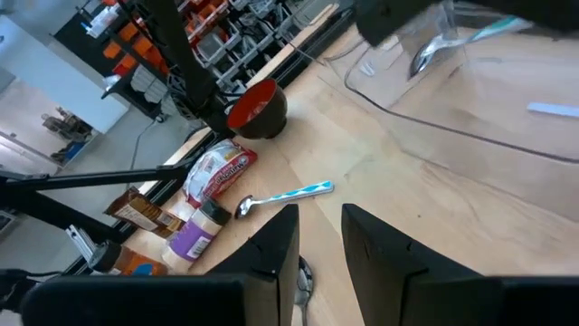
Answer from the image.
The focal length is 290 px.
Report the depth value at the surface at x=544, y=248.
Approximately 0.204 meters
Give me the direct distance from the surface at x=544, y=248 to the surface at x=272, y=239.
Approximately 0.228 meters
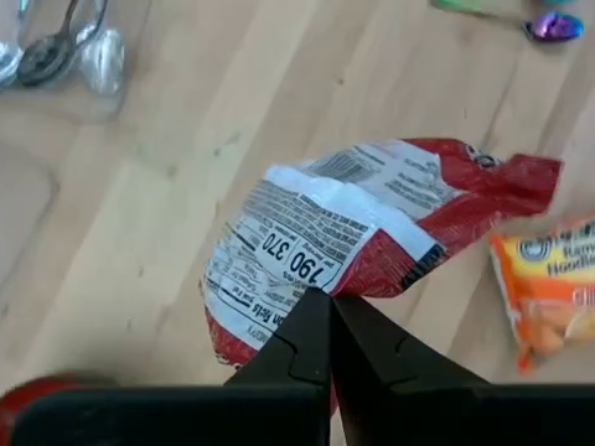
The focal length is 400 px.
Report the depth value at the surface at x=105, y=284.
Approximately 0.334 meters
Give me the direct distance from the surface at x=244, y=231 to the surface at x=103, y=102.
Approximately 0.288 meters
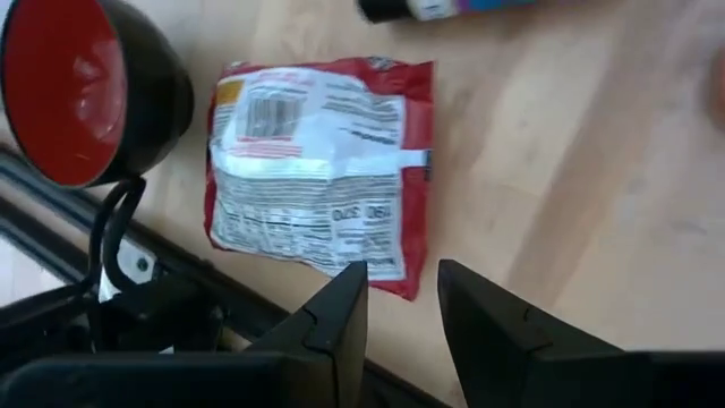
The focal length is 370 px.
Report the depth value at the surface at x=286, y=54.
Approximately 0.225 meters
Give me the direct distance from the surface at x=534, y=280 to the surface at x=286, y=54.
Approximately 0.191 meters
